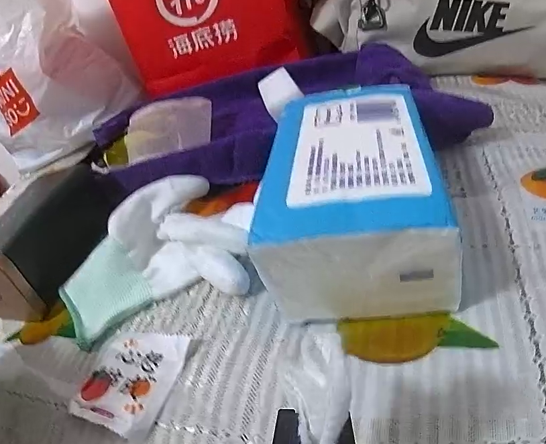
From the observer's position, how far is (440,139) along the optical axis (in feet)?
0.966

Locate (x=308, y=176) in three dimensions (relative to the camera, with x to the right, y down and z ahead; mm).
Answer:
(16, -22, 198)

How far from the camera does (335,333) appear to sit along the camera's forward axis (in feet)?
0.622

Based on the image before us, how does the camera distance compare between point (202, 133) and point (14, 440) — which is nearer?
point (14, 440)

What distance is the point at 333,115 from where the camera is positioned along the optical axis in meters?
0.245

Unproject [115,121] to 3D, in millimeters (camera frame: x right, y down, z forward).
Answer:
(-200, -137, 497)

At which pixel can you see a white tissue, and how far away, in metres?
(320, 376), 0.123 metres

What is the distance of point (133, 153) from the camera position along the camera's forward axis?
376mm

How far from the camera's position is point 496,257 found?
20.0 cm

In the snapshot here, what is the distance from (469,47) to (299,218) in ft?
1.206

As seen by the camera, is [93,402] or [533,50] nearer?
[93,402]

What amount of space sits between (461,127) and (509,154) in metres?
0.042

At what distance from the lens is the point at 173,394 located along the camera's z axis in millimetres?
184

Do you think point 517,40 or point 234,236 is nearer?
point 234,236

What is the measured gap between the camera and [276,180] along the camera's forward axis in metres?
0.204

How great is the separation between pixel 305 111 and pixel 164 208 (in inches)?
4.79

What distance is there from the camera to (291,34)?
1.564 feet

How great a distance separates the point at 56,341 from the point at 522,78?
52.7cm
